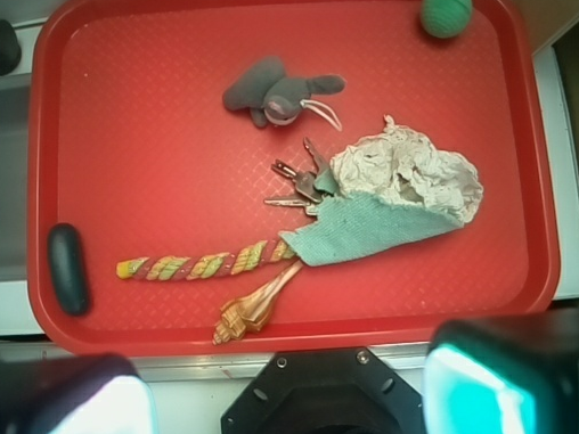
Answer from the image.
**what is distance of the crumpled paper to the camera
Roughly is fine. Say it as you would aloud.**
Twenty-nine centimetres.

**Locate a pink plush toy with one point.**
Pink plush toy not visible.

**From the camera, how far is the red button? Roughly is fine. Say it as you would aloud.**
Not found.

